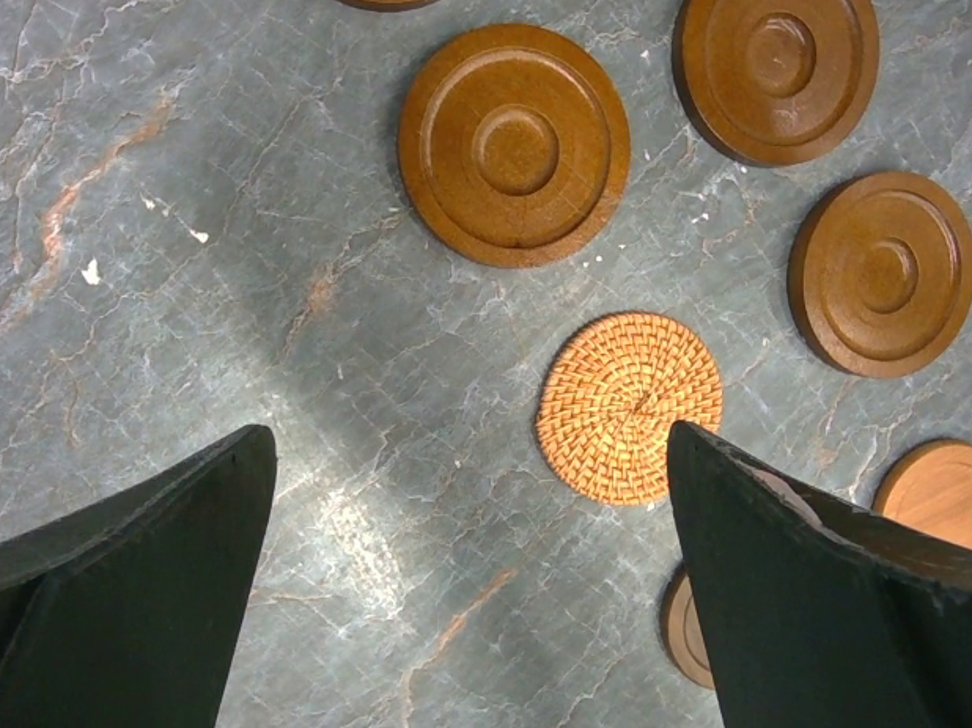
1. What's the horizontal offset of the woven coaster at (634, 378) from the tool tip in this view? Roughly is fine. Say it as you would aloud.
Right eight centimetres.
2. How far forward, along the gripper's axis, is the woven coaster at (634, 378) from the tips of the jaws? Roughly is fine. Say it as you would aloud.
Thirteen centimetres.
